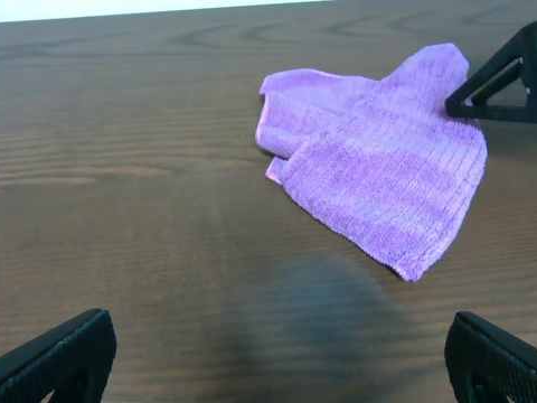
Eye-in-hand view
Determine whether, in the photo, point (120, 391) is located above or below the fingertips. below
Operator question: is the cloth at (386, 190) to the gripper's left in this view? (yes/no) no
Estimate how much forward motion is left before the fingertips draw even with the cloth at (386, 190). ~192 millimeters
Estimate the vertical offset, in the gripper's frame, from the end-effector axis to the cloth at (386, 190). 47 millimeters down
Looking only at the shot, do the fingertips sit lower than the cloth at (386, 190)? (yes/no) yes
